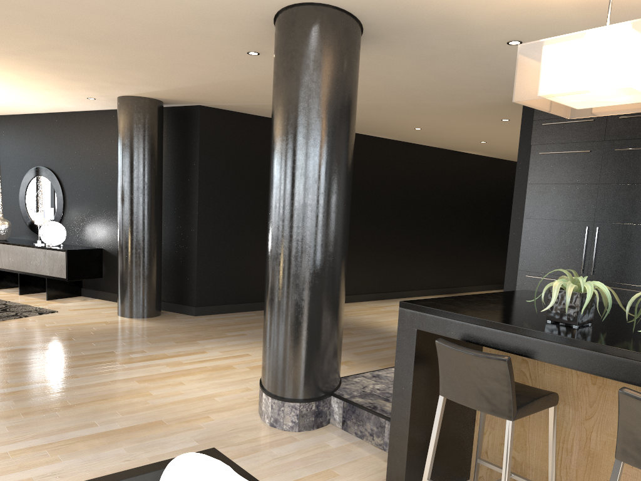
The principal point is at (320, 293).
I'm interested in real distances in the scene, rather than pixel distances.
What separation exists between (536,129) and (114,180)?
561cm

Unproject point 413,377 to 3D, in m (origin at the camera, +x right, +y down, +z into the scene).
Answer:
(0.46, 0.42, 2.74)

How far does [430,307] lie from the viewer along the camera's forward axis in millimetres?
2642

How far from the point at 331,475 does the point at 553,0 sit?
2.97 metres

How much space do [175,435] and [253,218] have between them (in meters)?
4.63

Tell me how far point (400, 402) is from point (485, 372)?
2.06ft

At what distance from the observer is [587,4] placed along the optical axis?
3149mm

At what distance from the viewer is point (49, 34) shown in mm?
4319

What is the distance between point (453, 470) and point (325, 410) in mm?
1061

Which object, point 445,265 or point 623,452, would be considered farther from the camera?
point 445,265

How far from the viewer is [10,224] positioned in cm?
869

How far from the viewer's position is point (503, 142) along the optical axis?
29.3 ft

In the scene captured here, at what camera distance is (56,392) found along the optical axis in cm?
426

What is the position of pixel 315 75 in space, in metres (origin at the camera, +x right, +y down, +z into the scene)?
(-0.03, -1.35, 3.43)

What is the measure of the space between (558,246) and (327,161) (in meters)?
2.90

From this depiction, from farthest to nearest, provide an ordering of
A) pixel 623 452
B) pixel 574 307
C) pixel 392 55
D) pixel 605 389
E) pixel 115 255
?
pixel 115 255
pixel 392 55
pixel 605 389
pixel 574 307
pixel 623 452

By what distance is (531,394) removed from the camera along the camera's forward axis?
8.02 ft

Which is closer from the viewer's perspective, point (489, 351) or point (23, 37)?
point (489, 351)

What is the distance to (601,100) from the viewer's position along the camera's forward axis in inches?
101

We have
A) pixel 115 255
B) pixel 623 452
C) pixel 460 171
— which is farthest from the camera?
pixel 460 171

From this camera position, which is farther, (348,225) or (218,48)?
(218,48)

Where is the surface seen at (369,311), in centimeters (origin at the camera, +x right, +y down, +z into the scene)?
(74, 28, 848)

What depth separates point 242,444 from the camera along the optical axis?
3.51 metres
